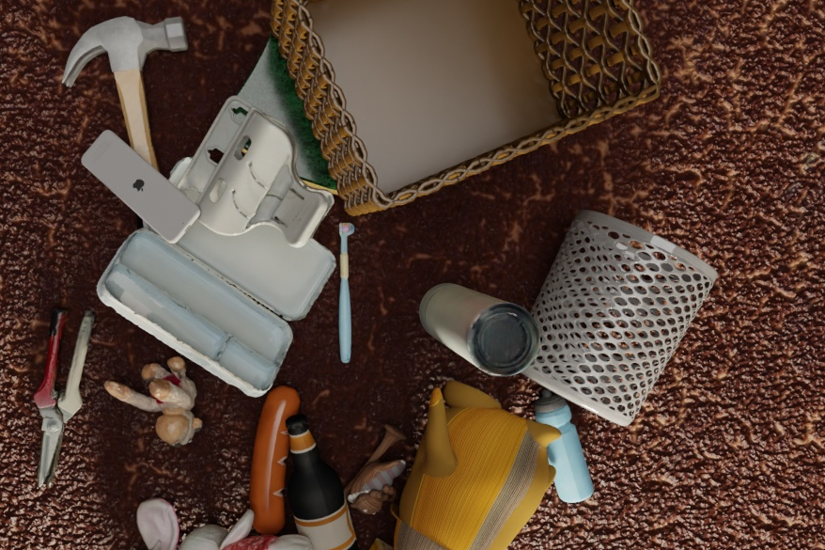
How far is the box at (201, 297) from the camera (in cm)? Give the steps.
Edge pixels: (124, 241), (292, 341)
True size across the view: about 20.4 cm
Apparent size = sqrt((292 - 124)^2 + (341 - 241)^2) = 196 px
Focal length: about 860 px
Distance = focal length * true size / apparent size = 860 * 20.4 / 196 = 89.5 cm
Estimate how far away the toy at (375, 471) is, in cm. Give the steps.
Edge pixels: (404, 435), (357, 509)
True size across the view: about 9.7 cm
Apparent size = sqrt((404 - 357)^2 + (509 - 435)^2) = 88 px
Distance = focal length * true size / apparent size = 860 * 9.7 / 88 = 94.8 cm
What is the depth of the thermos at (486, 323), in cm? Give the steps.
Edge pixels: (421, 298), (536, 356)
True size across the view: about 12.7 cm
Apparent size = sqrt((536 - 421)^2 + (356 - 298)^2) = 129 px
Distance = focal length * true size / apparent size = 860 * 12.7 / 129 = 84.7 cm
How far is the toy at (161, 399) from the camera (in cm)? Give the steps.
Edge pixels: (145, 364), (180, 445)
True size across the view: about 9.4 cm
Apparent size = sqrt((180 - 145)^2 + (445 - 364)^2) = 88 px
Distance = focal length * true size / apparent size = 860 * 9.4 / 88 = 91.9 cm
